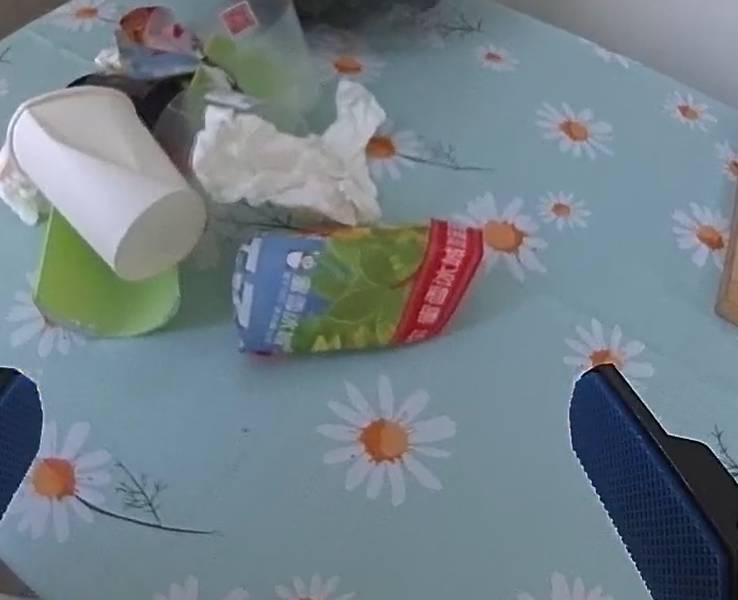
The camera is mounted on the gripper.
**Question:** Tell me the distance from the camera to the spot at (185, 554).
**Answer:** 265 millimeters.

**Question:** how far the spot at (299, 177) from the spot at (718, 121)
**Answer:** 399 millimeters.

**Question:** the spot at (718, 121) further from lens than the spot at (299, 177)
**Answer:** Yes.

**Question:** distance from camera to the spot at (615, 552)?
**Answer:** 286 millimeters.

